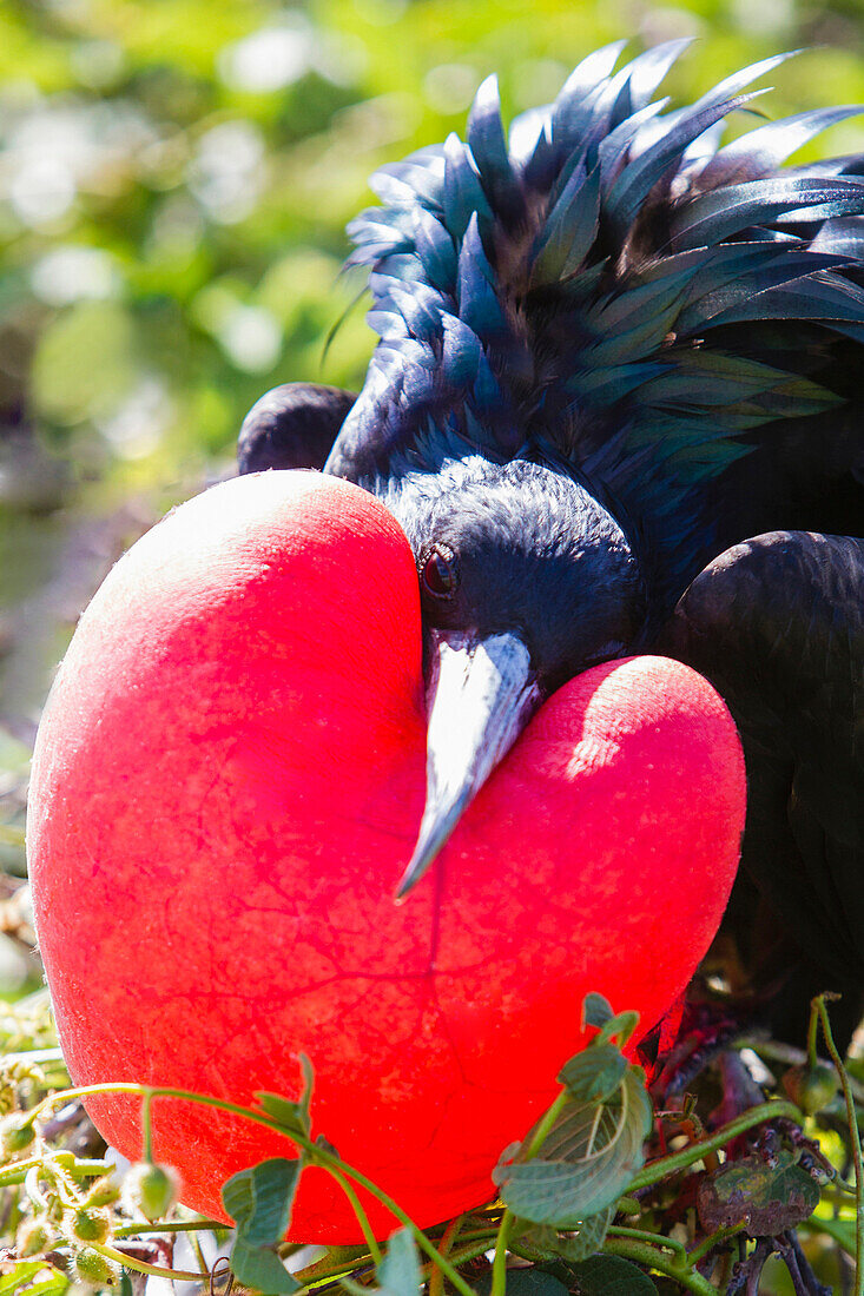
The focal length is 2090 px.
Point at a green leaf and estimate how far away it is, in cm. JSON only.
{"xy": [581, 1158], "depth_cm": 52.1}
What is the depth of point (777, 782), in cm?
73.2
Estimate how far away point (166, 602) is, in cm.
54.9
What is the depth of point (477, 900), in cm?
53.0
